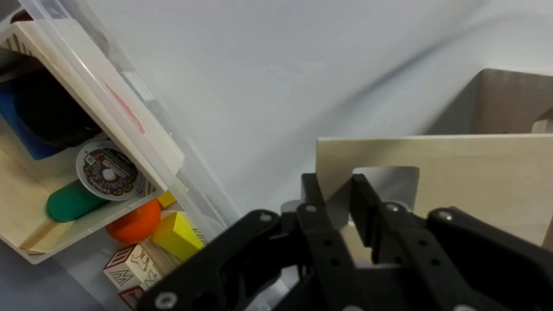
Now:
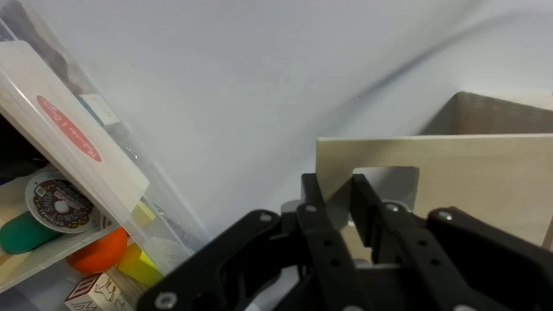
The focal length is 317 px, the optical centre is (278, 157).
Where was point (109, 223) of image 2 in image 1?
[154, 189]
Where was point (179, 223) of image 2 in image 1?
[209, 197]
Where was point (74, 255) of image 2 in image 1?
[113, 224]
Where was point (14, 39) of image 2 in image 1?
[67, 17]
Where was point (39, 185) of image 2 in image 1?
[89, 153]
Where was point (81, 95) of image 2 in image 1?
[122, 72]
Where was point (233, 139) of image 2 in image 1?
[262, 117]
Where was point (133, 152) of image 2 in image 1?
[167, 129]
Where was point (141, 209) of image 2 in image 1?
[177, 181]
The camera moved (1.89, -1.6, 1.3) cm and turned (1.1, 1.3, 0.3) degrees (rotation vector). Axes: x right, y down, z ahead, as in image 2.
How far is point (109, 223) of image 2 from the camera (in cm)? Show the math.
Match in image 1: (154, 189)
Lens distortion: small
Without the rotation = (154, 189) rotated by (-1.1, -1.3, -0.3) degrees = (146, 196)
Parallax in x = 146 - 109 = 37 px
Pixels from centre = 146 - 278 = -132 px
Depth = (focal length * move right - pixels from centre * move ahead) / parallax = (317 * 1.89 - (-132) * 1.3) / 37 = (599.13 - (-171.6)) / 37 = 770.73 / 37 = 20.8 cm
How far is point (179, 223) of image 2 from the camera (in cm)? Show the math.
Match in image 1: (209, 197)
Lens distortion: small
Without the rotation = (209, 197) rotated by (-1.1, -1.3, -0.3) degrees = (201, 204)
Parallax in x = 201 - 179 = 22 px
Pixels from centre = 201 - 278 = -77 px
Depth = (focal length * move right - pixels from centre * move ahead) / parallax = (317 * 1.89 - (-77) * 1.3) / 22 = (599.13 - (-100.1)) / 22 = 699.23 / 22 = 31.8 cm
